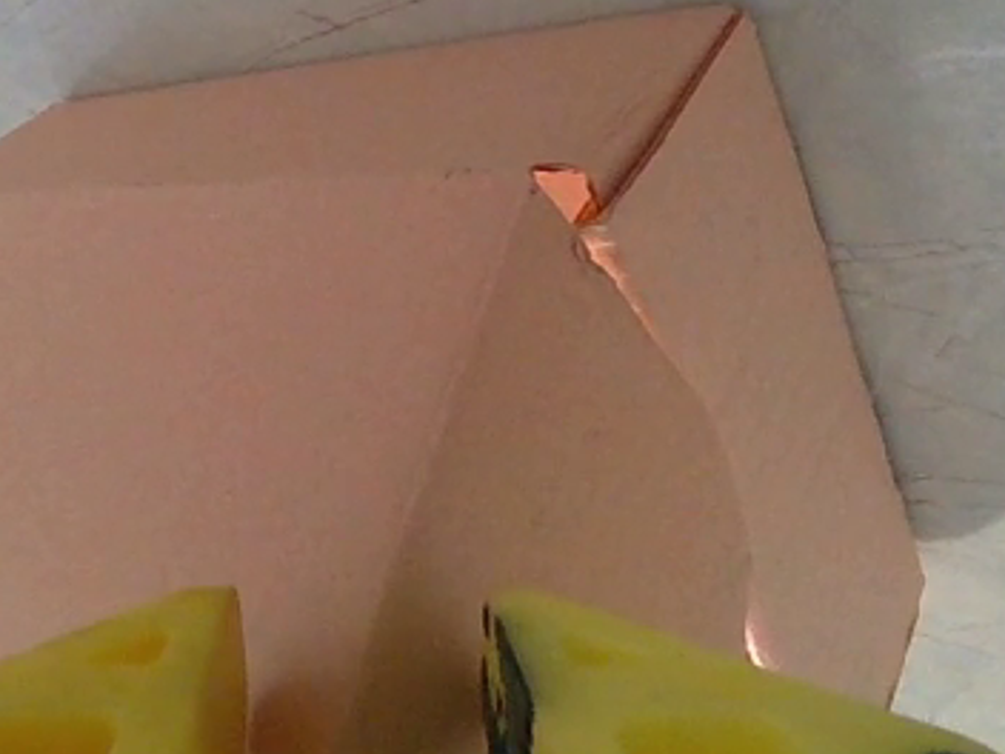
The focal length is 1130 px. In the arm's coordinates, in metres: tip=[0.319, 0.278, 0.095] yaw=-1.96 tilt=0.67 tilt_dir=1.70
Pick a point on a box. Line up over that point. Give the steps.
Box: at (372, 341)
Going straight down, the gripper lands at: (361, 647)
Error right in the image ≈ -0.016 m
Error up in the image ≈ 0.002 m
Image right, in the arm's axes = (cos(yaw), sin(yaw)) = (cos(-1.96), sin(-1.96)) = (-0.379, -0.925)
Image up, in the arm's axes = (-sin(yaw), cos(yaw)) = (0.925, -0.379)
Move = error right * image right + error up * image up = -0.016 * (-0.379, -0.925) + 0.002 * (0.925, -0.379) = (0.008, 0.014) m
New position = tip + move = (0.319, 0.278) + (0.008, 0.014) = (0.327, 0.292) m
Distance to move = sqrt(0.008^2 + 0.014^2) = 0.016 m
Already lined up (within 0.02 m)? 0.016 < 0.02, so yes
